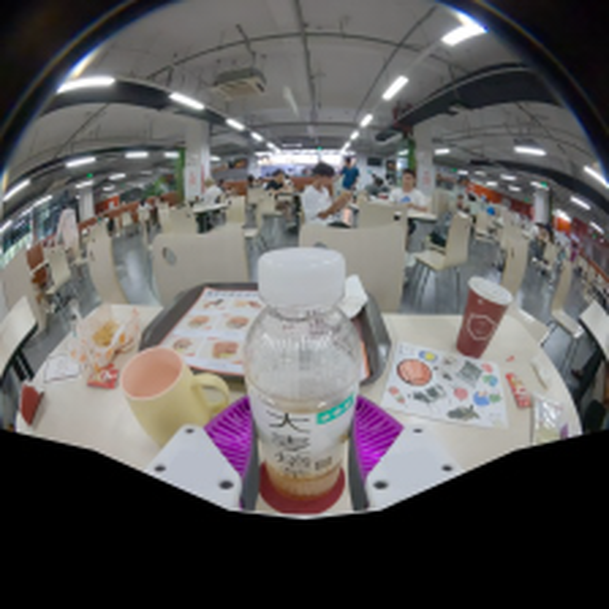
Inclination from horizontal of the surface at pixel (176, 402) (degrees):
82
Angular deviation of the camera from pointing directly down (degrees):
60
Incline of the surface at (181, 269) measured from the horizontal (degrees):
74
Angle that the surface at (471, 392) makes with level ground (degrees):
2
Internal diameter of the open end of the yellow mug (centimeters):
8.0
